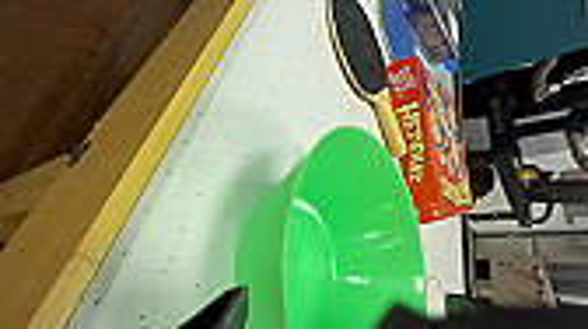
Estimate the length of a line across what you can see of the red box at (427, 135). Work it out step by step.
Actual size: about 23.8 cm
Edges: (412, 57), (444, 215)
Size in pixels = sqrt((444 - 412)^2 + (215 - 57)^2) = 161 px
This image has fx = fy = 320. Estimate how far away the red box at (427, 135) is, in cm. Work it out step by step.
Depth = focal length * actual size / size in pixels = 320 * 23.8 / 161 = 47.3 cm
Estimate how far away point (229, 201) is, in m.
0.218
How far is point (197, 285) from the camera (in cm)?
19.0
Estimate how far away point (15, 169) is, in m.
0.728
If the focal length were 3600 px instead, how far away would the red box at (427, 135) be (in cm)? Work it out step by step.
Depth = focal length * actual size / size in pixels = 3600 * 23.8 / 161 = 532.2 cm
